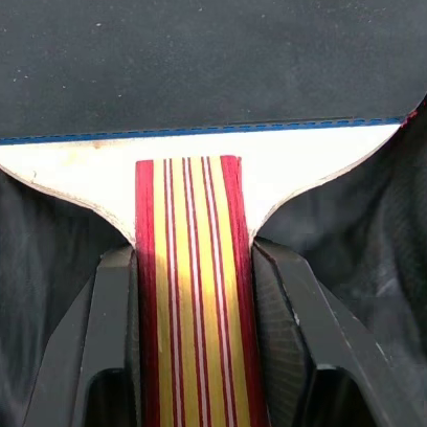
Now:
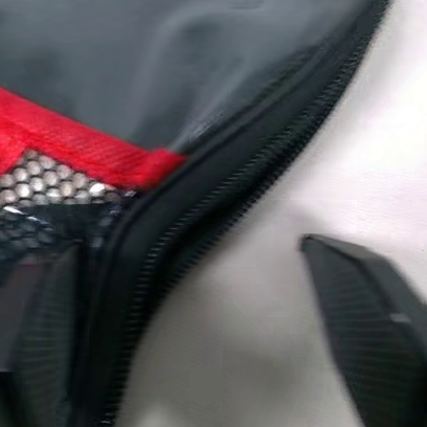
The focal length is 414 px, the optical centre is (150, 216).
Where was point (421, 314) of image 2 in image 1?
on the gripper
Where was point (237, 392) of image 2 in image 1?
out of view
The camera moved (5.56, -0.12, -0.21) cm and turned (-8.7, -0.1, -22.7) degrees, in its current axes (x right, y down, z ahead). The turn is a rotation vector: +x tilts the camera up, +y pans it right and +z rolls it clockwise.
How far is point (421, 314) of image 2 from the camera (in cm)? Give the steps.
In image 1: it moves with the camera, so can't triangulate
Estimated depth: about 6.9 cm
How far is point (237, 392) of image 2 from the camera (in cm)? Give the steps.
In image 1: out of view, so can't triangulate
Estimated depth: about 10.1 cm
